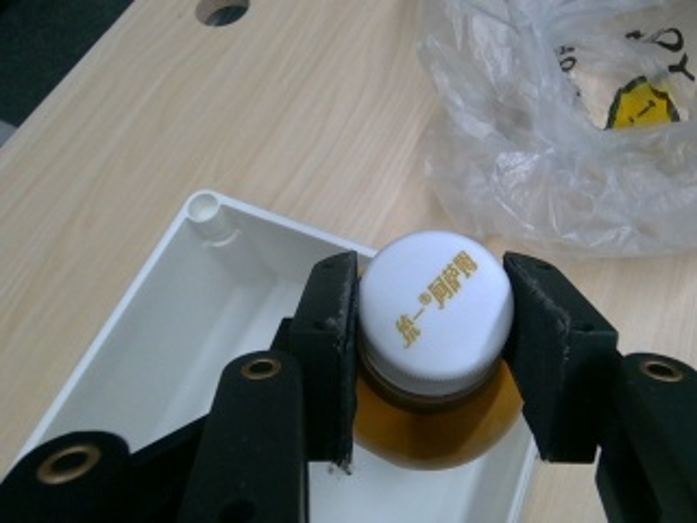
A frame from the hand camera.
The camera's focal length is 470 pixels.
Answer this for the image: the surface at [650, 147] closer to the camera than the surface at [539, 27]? Yep
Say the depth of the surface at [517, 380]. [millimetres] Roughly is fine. 90
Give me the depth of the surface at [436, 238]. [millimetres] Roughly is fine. 95
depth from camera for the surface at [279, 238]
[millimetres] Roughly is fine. 258
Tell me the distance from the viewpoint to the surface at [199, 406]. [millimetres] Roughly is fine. 291
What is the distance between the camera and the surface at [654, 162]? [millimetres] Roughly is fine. 252
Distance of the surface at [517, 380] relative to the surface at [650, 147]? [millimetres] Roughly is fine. 231
